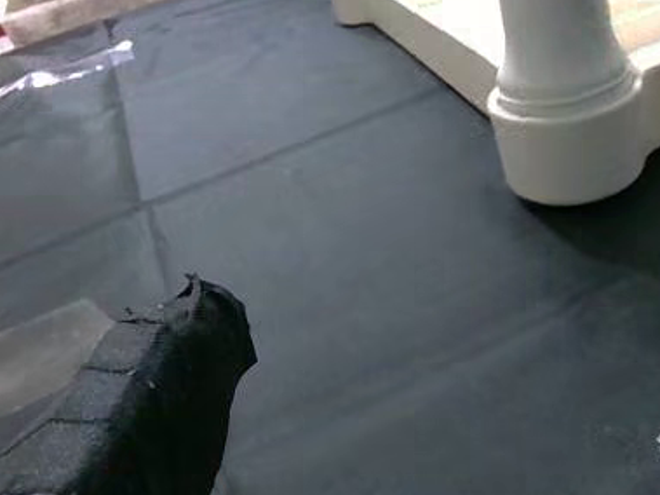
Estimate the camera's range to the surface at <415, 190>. 29.0 centimeters
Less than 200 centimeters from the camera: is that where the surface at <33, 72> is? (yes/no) yes
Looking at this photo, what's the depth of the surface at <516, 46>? 22.1 centimeters
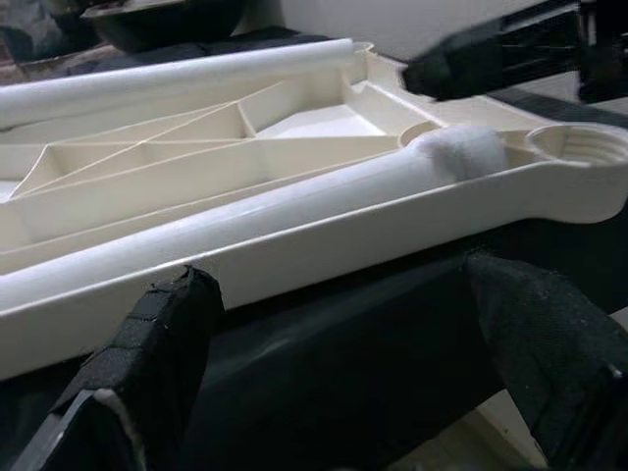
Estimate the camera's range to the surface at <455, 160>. 18.6 centimeters
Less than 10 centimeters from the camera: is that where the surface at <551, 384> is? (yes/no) yes
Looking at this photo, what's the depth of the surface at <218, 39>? 80.5 centimeters
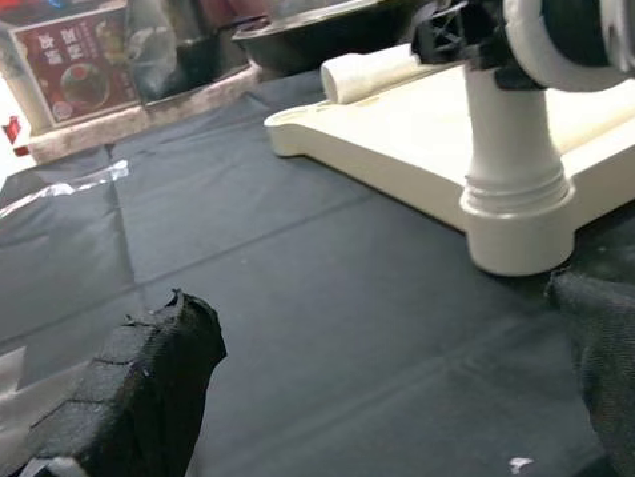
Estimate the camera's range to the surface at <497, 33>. 19.7 centimeters
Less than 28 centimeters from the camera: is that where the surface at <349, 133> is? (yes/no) no
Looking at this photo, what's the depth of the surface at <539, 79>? 18.7 centimeters
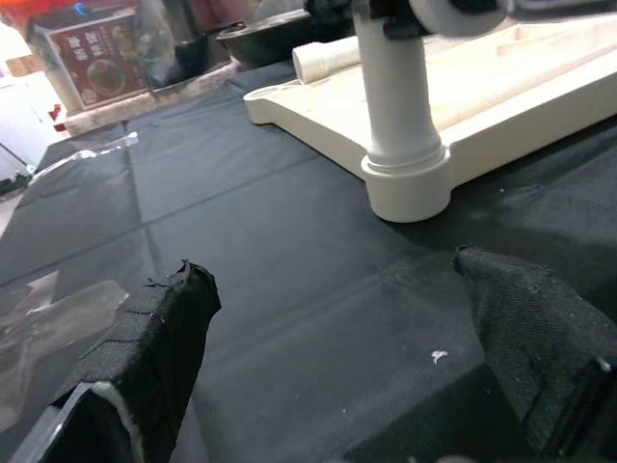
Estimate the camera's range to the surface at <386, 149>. 22.5 centimeters
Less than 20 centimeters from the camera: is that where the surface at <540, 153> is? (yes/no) no
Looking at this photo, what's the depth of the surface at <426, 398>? 14.8 centimeters
